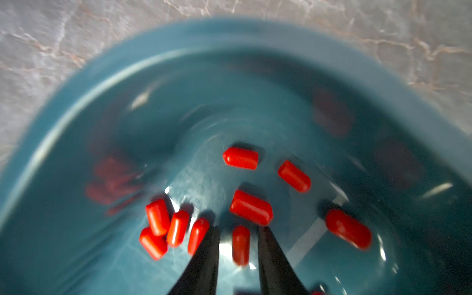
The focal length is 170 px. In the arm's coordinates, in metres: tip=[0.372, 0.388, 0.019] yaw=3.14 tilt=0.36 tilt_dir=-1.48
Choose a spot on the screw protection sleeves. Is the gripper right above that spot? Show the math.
Screw protection sleeves: pixel (252, 207)
Spot straight below the gripper: (237, 238)
Offset right in the picture ≈ 0.008 m
Offset up in the picture ≈ 0.019 m
Picture right, in the arm's axes = (cos(yaw), sin(yaw)) = (cos(3.14), sin(3.14)) = (-1.000, 0.002)
Picture up, in the arm's axes = (-sin(yaw), cos(yaw)) = (-0.002, -1.000)
Move = offset right * picture right + offset up * picture up = 0.008 * (-1.000, 0.002) + 0.019 * (-0.002, -1.000) = (-0.008, -0.019) m
Goal = tip + move = (0.372, 0.388) + (-0.008, -0.019) = (0.364, 0.369) m
Length of the move = sqrt((-0.008)^2 + (-0.019)^2) = 0.021 m
Lined up (within 0.02 m)? 0.021 >= 0.02, so no
